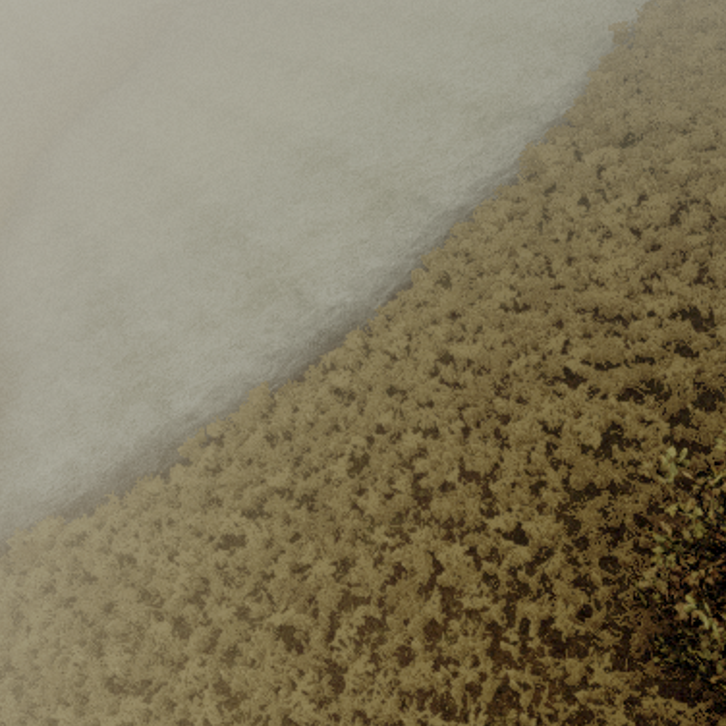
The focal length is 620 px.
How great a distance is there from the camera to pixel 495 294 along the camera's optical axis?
14.9 m

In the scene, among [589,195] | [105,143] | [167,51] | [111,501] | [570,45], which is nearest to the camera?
[111,501]

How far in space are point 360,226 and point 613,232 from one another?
26.5 ft

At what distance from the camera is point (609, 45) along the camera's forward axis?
21399 mm

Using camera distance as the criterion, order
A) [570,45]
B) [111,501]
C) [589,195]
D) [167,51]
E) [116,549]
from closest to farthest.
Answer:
1. [116,549]
2. [111,501]
3. [589,195]
4. [570,45]
5. [167,51]

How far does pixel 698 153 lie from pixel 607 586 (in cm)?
1125

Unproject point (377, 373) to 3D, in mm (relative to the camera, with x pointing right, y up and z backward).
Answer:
(294, -150, -14973)

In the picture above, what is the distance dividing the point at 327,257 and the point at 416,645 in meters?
12.0

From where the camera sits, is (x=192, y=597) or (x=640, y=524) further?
(x=192, y=597)

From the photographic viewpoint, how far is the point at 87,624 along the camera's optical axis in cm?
1401

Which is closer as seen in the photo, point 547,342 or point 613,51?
point 547,342

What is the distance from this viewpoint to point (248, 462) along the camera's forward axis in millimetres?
15193

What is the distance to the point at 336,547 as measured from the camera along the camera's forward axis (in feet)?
41.1

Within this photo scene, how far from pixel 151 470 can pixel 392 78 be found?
67.1ft

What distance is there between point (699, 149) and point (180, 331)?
52.7 ft

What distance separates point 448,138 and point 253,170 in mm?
8992

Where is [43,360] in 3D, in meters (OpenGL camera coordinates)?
(-11.64, 0.19, -21.88)

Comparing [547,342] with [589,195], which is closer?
[547,342]

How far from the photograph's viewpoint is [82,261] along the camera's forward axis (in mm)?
26107

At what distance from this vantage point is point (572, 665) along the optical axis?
33.5 feet

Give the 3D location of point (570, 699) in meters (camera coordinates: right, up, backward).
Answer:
(2.98, -4.81, -10.17)
